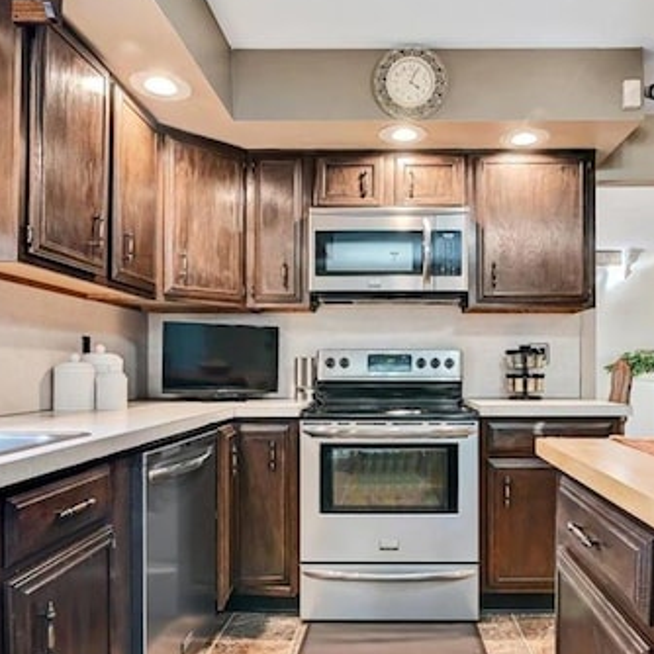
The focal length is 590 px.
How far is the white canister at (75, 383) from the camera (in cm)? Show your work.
Opposite edges: (74, 353), (73, 412)
Actual size ≈ 22.8 cm
Size in pixels = sqrt((74 - 73)^2 + (412 - 353)^2) = 59 px
Distance from the camera = focal length * actual size / size in pixels = 590 * 22.8 / 59 = 228.0 cm
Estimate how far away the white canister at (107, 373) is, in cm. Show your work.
Opposite edges: (98, 343), (115, 410)
Actual size ≈ 27.8 cm
Size in pixels = sqrt((115 - 98)^2 + (410 - 343)^2) = 69 px
Distance from the camera = focal length * actual size / size in pixels = 590 * 27.8 / 69 = 237.7 cm
